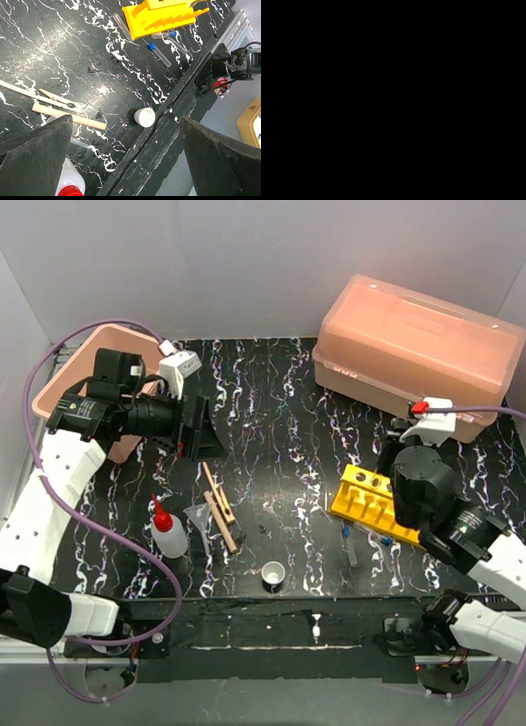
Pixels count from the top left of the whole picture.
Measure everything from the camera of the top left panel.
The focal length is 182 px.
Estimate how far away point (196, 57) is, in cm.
56.5
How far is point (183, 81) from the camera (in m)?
0.537
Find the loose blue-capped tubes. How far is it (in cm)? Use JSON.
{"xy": [159, 53], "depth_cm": 48.6}
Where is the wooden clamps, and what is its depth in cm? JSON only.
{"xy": [58, 105], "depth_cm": 34.9}
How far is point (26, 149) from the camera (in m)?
0.083
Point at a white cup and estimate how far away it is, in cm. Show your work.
Pixel: (145, 116)
Opposite edges: (134, 117), (155, 117)
Size in the image = 155 − 134 = 21 px
Actual size ≈ 5.1 cm
Depth = focal length × actual size / size in the image = 182 × 5.1 / 21 = 44.2 cm
